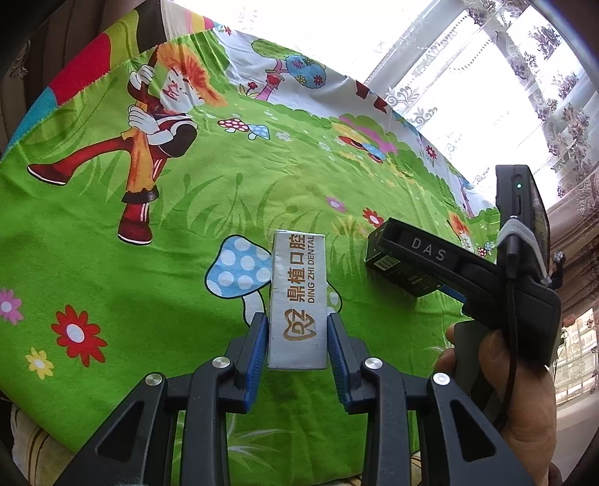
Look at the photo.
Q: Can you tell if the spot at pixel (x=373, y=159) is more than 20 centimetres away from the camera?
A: yes
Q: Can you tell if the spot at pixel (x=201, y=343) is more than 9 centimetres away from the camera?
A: yes
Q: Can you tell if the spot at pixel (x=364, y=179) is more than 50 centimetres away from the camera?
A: no
